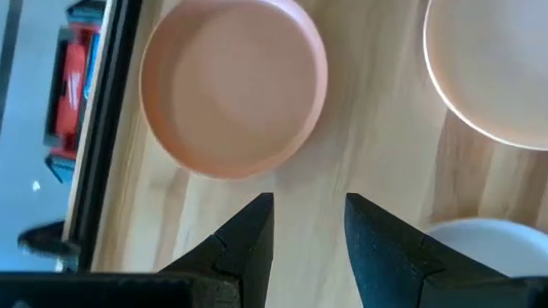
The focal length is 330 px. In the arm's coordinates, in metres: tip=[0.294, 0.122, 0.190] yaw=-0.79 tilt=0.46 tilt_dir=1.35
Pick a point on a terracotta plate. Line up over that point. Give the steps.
Terracotta plate: pixel (234, 70)
Spot straight below the gripper: (352, 178)
Error right in the picture ≈ -0.112 m
Error up in the picture ≈ 0.107 m
Picture right, in the arm's axes = (cos(yaw), sin(yaw)) = (cos(-0.79), sin(-0.79)) = (0.704, -0.710)
Picture up, in the arm's axes = (-sin(yaw), cos(yaw)) = (0.710, 0.704)
Move = error right × picture right + error up × picture up = -0.112 × (0.704, -0.710) + 0.107 × (0.710, 0.704) = (-0.003, 0.155) m
Goal = tip + move = (0.294, 0.122) + (-0.003, 0.155) = (0.291, 0.277) m
Distance to move = √((-0.003)² + 0.155²) = 0.155 m
Lined up before moving (within 0.02 m)? 0.155 ≥ 0.02, so no
